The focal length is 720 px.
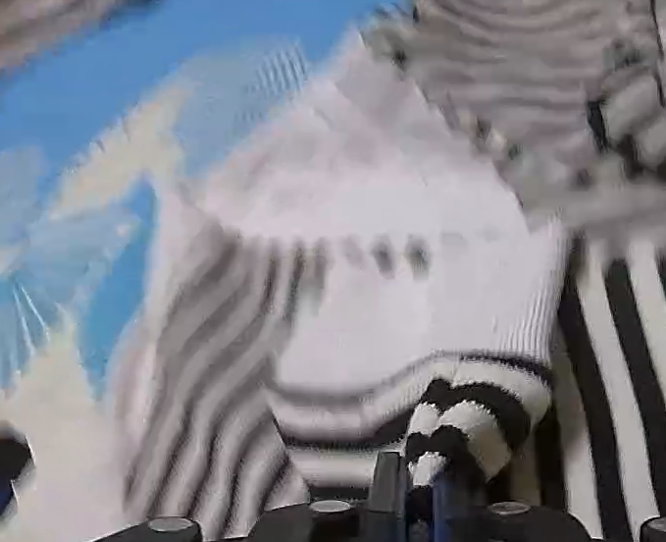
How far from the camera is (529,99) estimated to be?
0.944 feet

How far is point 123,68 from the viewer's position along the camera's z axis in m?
0.65

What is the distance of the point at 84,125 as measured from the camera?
0.61 m

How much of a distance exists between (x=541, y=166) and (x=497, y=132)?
30 mm

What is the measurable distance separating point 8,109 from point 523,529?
0.88 m

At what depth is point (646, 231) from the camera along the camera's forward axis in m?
0.23

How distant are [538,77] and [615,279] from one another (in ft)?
0.35

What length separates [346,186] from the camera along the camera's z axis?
12.83 inches

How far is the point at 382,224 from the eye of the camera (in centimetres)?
30.0

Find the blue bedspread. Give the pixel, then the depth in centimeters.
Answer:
[272, 15], 52.5 centimeters

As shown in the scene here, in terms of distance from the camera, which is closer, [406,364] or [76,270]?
[406,364]

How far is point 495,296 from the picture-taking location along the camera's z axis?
0.24m

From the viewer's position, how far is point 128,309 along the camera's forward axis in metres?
0.38

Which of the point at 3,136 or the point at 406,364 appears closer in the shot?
the point at 406,364

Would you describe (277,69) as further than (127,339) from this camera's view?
Yes

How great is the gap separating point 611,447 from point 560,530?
11.4cm

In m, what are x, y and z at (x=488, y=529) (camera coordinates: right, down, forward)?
(0.021, 0.035, 0.095)

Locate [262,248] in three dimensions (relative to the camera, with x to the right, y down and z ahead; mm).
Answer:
(-32, -10, 331)
